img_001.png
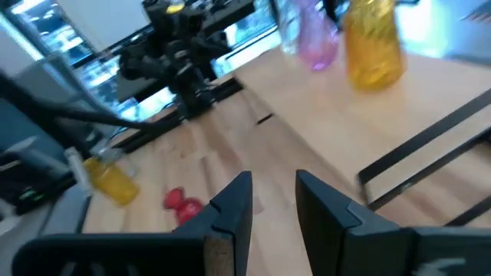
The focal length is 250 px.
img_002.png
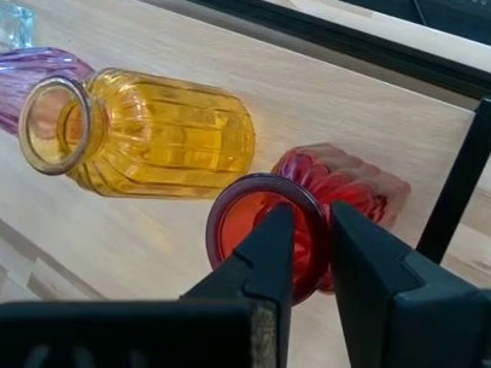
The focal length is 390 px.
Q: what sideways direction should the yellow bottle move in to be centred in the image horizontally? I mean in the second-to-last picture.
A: left
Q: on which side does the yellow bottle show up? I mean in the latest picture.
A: left
